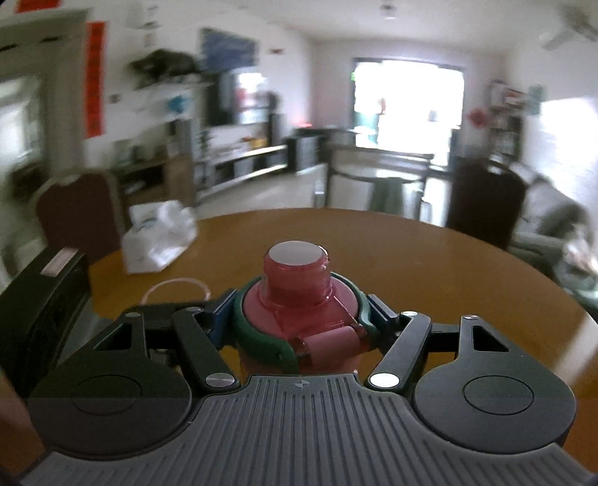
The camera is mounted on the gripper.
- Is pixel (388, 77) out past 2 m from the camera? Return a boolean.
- True
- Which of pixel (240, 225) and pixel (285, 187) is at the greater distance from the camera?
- Out of pixel (240, 225) and pixel (285, 187), the one further from the camera is pixel (285, 187).
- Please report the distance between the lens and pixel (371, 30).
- The camera sees pixel (371, 30) at a depth of 3.93 m.
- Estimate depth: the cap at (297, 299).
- Seen from the camera, the cap at (297, 299) lies at a depth of 0.11 m.
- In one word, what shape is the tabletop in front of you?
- Round
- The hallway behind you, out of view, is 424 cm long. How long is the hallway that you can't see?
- 424 cm
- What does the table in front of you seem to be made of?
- Wood
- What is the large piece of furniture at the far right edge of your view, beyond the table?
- A sofa
